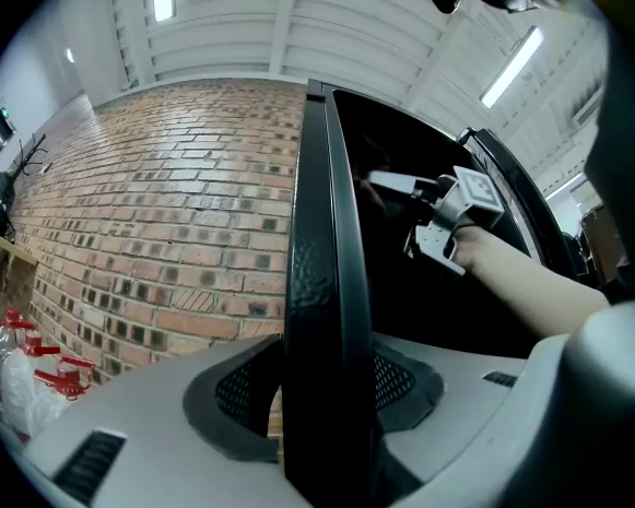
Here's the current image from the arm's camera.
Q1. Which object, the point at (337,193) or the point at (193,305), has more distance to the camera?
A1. point at (193,305)

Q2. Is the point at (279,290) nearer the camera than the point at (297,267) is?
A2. No

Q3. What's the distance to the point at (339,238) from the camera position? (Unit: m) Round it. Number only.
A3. 0.10

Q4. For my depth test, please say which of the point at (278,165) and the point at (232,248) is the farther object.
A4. point at (278,165)

